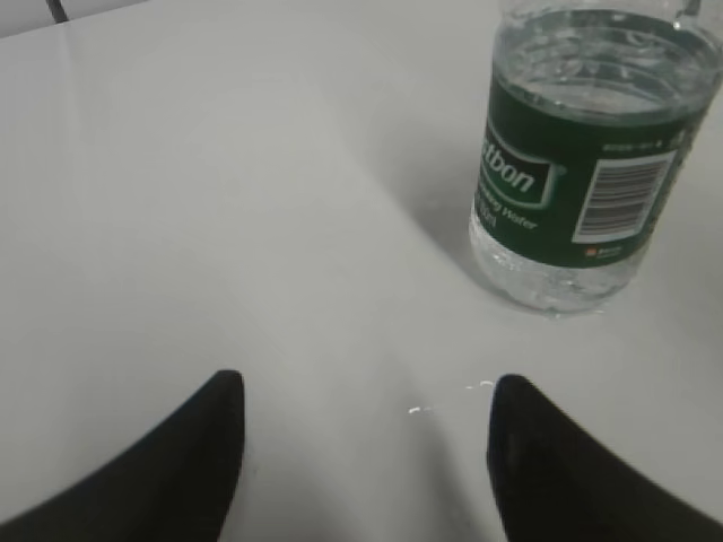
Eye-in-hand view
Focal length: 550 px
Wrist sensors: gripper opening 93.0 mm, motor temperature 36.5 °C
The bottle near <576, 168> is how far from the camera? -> Looks like 14.2 cm.
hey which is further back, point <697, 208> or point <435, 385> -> point <697, 208>
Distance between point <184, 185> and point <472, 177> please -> approx 13.1 cm
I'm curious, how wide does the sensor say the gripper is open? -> The sensor reports a gripper opening of 93.0 mm.
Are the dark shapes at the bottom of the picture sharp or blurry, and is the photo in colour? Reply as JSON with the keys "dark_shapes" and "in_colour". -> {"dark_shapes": "blurry", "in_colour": true}
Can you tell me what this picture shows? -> A clear plastic water bottle with a green label stands on a pale surface at the upper right, with two dark gripper fingers reaching in from the bottom.
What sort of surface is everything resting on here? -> It is a smooth, plain, light grey or whitish surface, like a tabletop.
